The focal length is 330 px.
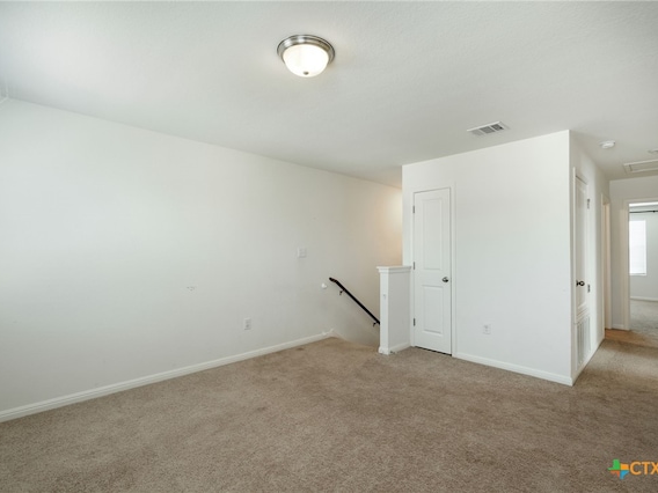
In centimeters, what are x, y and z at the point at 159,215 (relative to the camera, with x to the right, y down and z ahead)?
(-166, -30, 333)

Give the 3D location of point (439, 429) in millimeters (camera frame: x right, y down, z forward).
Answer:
(771, 1274, 2303)

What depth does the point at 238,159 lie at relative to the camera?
154 inches

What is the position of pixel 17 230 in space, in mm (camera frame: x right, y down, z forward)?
(-2376, -120, 2622)

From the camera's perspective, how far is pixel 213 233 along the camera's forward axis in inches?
146

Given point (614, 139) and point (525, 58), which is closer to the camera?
point (525, 58)

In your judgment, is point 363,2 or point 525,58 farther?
point 525,58

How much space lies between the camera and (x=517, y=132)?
3.15 metres

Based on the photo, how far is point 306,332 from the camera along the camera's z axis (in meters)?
4.53

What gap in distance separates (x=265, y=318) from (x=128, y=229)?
1.80 m

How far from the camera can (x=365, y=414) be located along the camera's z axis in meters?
2.53

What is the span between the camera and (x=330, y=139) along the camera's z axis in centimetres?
347

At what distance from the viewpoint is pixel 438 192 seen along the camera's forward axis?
4.12 metres

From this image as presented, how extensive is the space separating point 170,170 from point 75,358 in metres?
1.86

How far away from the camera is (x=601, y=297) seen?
15.1 ft

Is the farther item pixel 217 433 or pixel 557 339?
pixel 557 339

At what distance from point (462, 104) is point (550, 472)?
98.5 inches

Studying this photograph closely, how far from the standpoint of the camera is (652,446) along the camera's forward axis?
2.07 m

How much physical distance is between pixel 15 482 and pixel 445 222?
163 inches

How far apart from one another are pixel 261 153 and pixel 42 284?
2412mm

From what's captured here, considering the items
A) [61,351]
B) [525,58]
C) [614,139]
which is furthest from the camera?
[614,139]

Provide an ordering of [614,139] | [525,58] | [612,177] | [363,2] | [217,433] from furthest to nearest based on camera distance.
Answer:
1. [612,177]
2. [614,139]
3. [217,433]
4. [525,58]
5. [363,2]

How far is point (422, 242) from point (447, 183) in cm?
80
